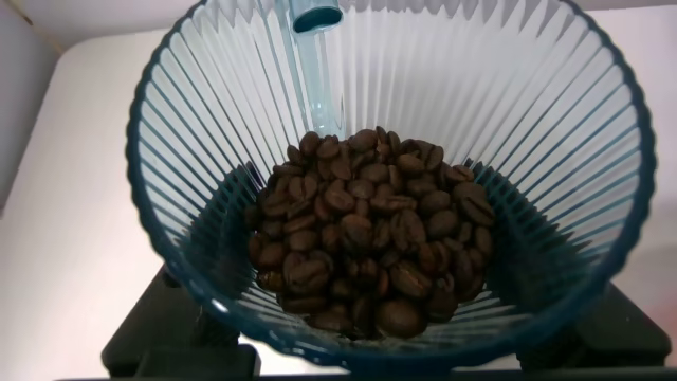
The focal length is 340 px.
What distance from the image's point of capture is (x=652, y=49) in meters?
0.259

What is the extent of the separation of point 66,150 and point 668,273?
0.409m

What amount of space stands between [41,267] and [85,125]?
11.5 cm

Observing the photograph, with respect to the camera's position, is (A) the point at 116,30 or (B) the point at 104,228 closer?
(B) the point at 104,228

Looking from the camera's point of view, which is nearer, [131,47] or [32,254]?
[32,254]

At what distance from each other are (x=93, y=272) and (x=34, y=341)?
48 millimetres

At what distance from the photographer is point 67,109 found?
0.929 feet

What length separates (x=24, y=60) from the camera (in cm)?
29.0

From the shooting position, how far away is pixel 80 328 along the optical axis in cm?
20.6

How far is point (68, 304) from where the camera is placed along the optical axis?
21.3cm

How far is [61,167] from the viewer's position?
0.259 meters

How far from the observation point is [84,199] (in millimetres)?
245

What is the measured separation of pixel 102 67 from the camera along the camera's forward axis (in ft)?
0.991

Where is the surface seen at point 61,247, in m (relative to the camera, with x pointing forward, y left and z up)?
(0.230, 0.184, -0.039)

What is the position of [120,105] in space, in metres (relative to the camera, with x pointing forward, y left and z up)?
(0.281, 0.176, 0.070)

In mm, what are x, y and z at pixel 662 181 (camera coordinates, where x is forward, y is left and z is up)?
(212, -207, 5)

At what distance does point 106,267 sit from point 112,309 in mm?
29

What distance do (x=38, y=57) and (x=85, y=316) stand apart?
244 mm

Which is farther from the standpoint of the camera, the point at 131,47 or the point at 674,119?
the point at 131,47

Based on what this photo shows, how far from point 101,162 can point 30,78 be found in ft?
0.387

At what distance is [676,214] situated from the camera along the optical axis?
202 mm
